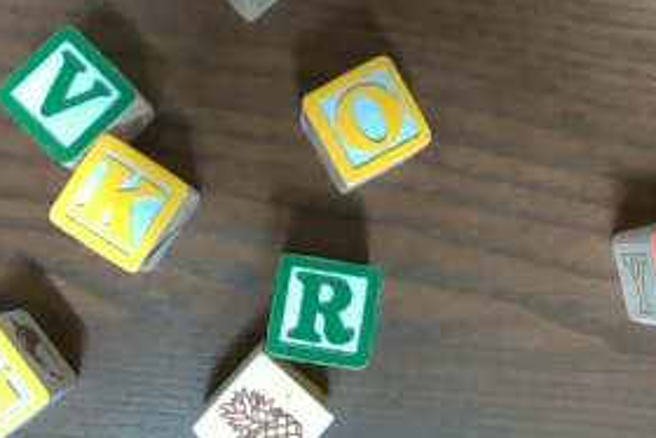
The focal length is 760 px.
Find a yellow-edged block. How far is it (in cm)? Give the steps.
Location: (123, 207)
Edge pixels: (75, 174), (172, 239)
Span in the image = sqrt((172 - 75)^2 + (239 - 174)^2) = 117 px
True span: about 3.3 cm
Depth = focal length * true span / span in the image = 760 * 3.3 / 117 = 21.4 cm
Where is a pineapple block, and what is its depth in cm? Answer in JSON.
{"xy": [268, 415], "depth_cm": 21.8}
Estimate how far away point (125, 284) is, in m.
0.248
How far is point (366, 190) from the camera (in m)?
0.254
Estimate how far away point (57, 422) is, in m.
0.245
